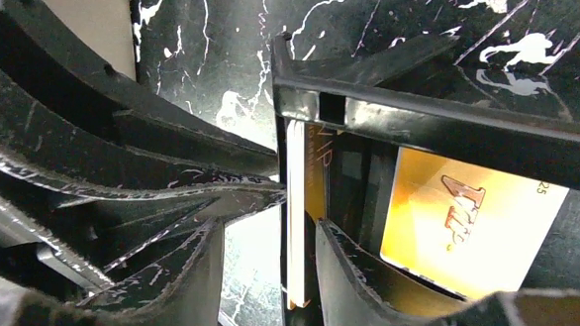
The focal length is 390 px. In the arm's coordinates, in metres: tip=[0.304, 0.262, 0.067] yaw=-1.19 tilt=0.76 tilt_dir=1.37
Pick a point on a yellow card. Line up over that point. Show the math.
Yellow card: pixel (466, 227)
Going straight down, the gripper lands at: (347, 171)
Error right in the image: about 0.060 m
Error up in the image: about 0.001 m
Image right, in the arm's axes = (cos(yaw), sin(yaw)) = (cos(-1.19), sin(-1.19)) = (0.372, -0.928)
Image up, in the arm's axes = (-sin(yaw), cos(yaw)) = (0.928, 0.372)
Move = error right * image right + error up * image up = 0.060 * (0.372, -0.928) + 0.001 * (0.928, 0.372) = (0.023, -0.055) m
New position = tip + move = (0.304, 0.262) + (0.023, -0.055) = (0.327, 0.207) m
Length of the move = sqrt(0.023^2 + (-0.055)^2) = 0.060 m
Lined up before moving (within 0.02 m)? 0.060 >= 0.02, so no
